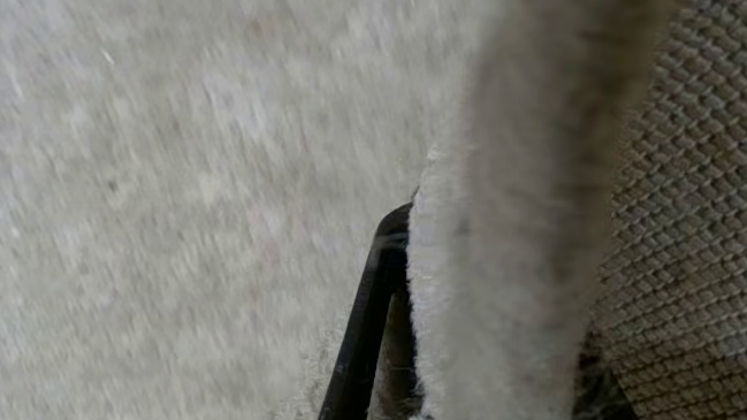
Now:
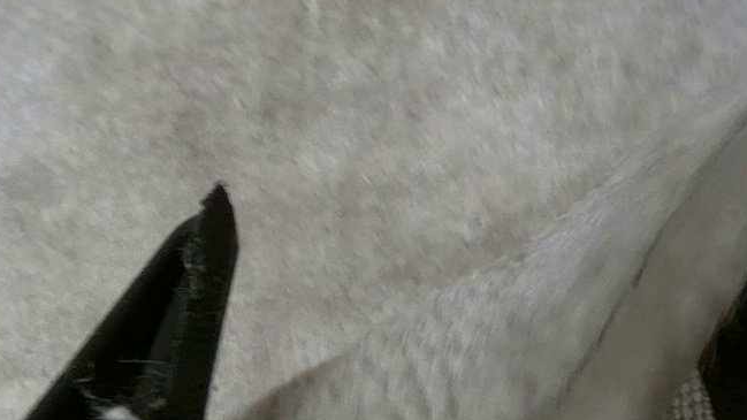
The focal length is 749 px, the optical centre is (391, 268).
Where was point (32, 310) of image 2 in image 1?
out of view
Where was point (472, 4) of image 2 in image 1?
out of view
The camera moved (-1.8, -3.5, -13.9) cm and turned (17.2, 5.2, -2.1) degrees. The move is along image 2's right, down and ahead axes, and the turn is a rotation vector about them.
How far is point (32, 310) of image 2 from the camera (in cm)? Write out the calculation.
In image 1: out of view, so can't triangulate
Depth ≈ 36.4 cm
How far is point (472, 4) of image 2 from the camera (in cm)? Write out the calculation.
In image 1: out of view, so can't triangulate
Depth ≈ 28.0 cm
